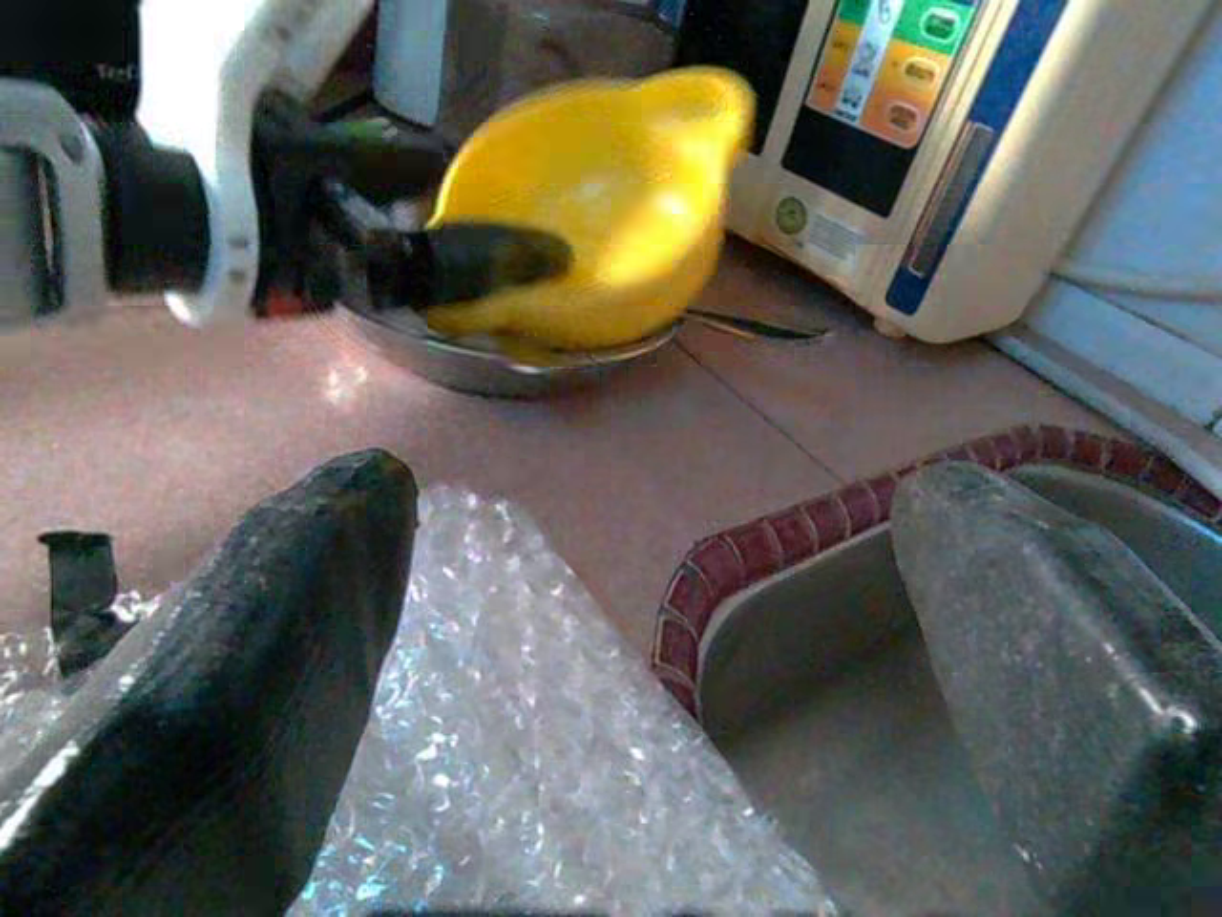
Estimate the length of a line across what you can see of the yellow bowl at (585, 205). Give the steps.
Actual size ≈ 10.9 cm
Opposite edges: (440, 200), (723, 211)
Size in the image = √((723 - 440)² + (211 - 200)²) = 283 px
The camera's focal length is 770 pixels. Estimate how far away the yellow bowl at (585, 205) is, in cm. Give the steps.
Distance from the camera = focal length · actual size / size in the image = 770 · 10.9 / 283 = 29.7 cm
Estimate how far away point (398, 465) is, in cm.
9.8
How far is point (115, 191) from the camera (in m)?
0.199
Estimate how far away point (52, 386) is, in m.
0.248
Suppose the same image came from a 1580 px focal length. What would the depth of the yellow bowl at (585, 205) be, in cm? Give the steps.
Distance from the camera = focal length · actual size / size in the image = 1580 · 10.9 / 283 = 60.9 cm
